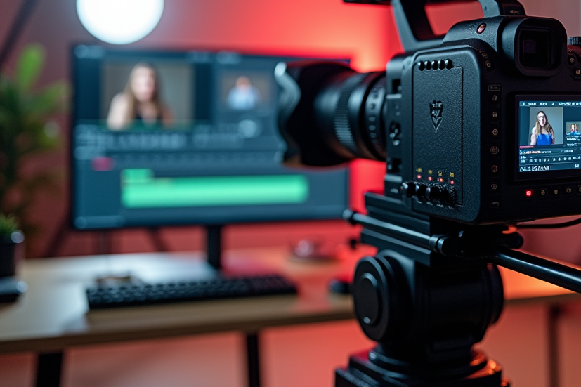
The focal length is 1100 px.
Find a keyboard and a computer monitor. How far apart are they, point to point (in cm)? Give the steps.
Keyboard: at (186, 291), depth: about 214.6 cm
Computer monitor: at (185, 142), depth: about 238.2 cm
Offset across the image: about 28.9 cm
Depth offset = 238.2 - 214.6 = 23.6 cm
Total distance = sqrt(offset across the image^2 + depth offset^2) = sqrt(28.9^2 + 23.6^2) = 37.3 cm
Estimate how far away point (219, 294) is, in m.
2.153
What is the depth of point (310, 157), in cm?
188.1
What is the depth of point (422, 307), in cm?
160.4
